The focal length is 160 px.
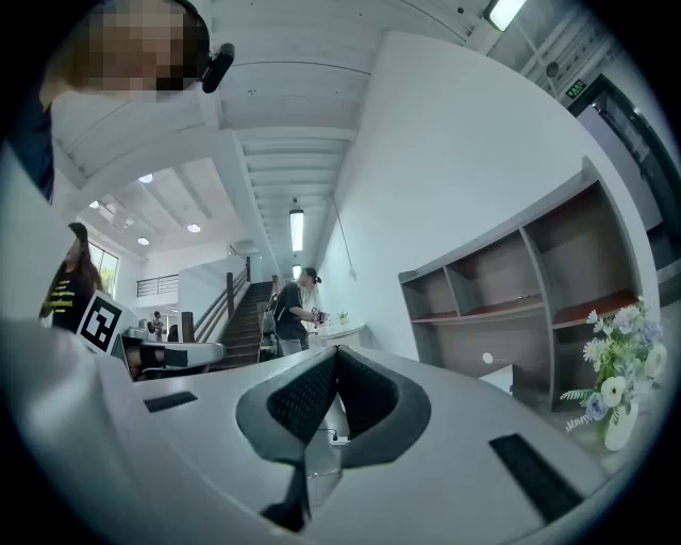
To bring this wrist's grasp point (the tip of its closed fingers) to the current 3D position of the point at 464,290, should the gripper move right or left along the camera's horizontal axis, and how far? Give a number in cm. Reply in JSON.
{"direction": "right", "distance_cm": 50.9}

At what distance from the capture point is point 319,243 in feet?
11.92

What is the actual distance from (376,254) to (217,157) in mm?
1806

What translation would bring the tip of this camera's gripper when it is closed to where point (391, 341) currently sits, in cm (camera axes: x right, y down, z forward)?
(43.3, 54.4, 115.2)

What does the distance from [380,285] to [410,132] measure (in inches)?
43.96

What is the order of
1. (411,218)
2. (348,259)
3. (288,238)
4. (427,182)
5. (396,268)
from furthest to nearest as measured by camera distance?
1. (288,238)
2. (348,259)
3. (396,268)
4. (411,218)
5. (427,182)

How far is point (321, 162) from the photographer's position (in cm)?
171.7

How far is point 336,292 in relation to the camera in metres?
2.75

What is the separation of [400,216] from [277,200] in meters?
1.88

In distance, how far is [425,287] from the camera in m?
0.85

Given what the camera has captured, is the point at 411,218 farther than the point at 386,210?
No

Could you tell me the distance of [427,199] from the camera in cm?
73.6

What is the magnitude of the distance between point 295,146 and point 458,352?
85.87 inches

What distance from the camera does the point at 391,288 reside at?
46.71 inches

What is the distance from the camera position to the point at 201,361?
0.459 feet

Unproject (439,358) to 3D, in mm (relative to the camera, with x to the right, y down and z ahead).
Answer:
(558, 492, 752)

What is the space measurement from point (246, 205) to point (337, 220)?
1271 mm

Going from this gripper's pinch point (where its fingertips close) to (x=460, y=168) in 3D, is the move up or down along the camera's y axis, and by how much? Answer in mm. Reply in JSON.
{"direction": "up", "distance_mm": 482}

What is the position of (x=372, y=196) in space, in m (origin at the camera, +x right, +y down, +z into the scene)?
(0.268, -0.609, 1.242)

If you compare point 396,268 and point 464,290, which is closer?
point 464,290

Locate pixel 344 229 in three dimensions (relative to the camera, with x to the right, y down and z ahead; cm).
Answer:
(4.8, -52.3, 201.0)

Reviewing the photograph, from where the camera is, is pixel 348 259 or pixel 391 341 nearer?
pixel 391 341

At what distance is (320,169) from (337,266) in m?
1.39

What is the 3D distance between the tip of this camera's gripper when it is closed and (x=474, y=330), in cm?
77.3

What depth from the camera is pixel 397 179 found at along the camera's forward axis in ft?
3.02

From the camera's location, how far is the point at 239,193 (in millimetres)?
1671

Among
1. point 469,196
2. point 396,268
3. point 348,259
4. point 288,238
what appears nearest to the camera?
point 469,196
